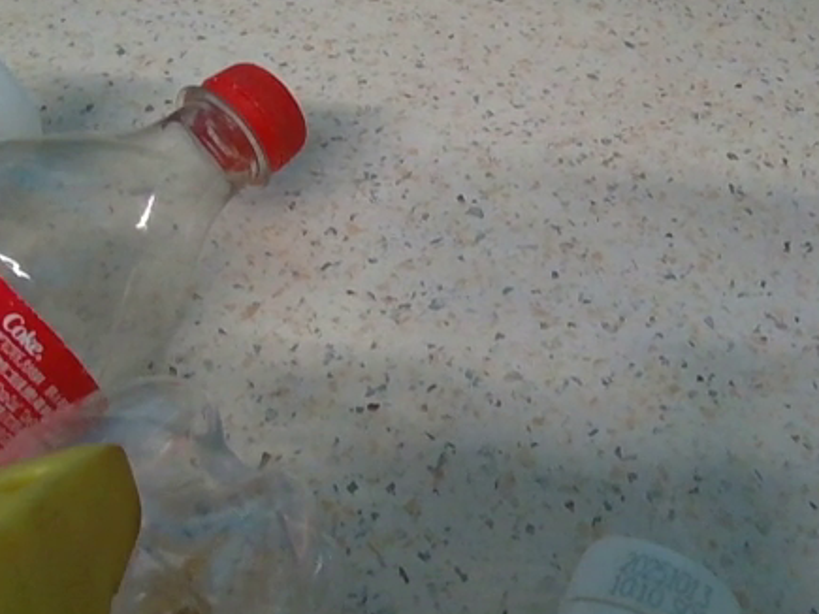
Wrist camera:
Query: From the viewpoint of someone facing the lens, which side is the red-labelled bottle at pixel (55, 279) on when compared to the white-capped bottle at pixel (646, 597), left or right?
A) right
B) left
Result: A
Query: To crop this photo so the white-capped bottle at pixel (646, 597) stays in but the red-labelled bottle at pixel (55, 279) is cut off, which side should I trim from, left or right?
A) left
B) right
Result: A
Query: Suppose the image is rotated 180 degrees. Which of the white-capped bottle at pixel (646, 597) or the red-labelled bottle at pixel (55, 279) would end up nearer the bottom edge?
A) the red-labelled bottle
B) the white-capped bottle
Result: A
